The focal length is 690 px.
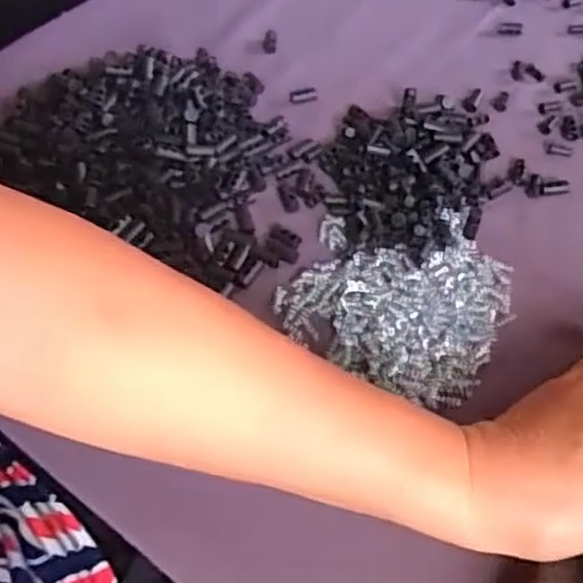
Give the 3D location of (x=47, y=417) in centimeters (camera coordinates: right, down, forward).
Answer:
(-9.0, 4.6, 28.4)

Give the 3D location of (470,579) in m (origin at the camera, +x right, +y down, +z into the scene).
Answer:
(0.079, 0.125, 0.304)

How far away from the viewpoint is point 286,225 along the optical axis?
0.432m

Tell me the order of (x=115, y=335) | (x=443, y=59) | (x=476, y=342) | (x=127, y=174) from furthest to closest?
(x=443, y=59) → (x=127, y=174) → (x=476, y=342) → (x=115, y=335)

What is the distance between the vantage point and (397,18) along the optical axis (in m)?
0.541

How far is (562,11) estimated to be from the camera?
0.534 meters

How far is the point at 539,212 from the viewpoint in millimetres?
424

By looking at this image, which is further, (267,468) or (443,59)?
(443,59)

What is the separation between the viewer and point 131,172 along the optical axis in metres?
0.451

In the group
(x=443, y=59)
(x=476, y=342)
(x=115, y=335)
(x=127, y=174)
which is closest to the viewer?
(x=115, y=335)

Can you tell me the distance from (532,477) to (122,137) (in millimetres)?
334

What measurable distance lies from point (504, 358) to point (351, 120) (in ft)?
0.650

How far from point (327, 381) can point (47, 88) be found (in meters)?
0.334

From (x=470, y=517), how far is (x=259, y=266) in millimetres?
193

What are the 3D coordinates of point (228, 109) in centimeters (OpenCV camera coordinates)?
(-4.1, -12.6, 47.9)

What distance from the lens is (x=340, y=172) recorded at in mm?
446

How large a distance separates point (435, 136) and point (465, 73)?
9.4 centimetres

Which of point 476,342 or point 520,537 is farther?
point 476,342

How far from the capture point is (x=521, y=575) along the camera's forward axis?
296 millimetres

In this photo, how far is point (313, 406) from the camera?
11.04 inches

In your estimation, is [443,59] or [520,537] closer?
[520,537]

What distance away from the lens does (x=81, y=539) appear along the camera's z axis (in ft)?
1.389

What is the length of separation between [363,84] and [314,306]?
0.642 ft
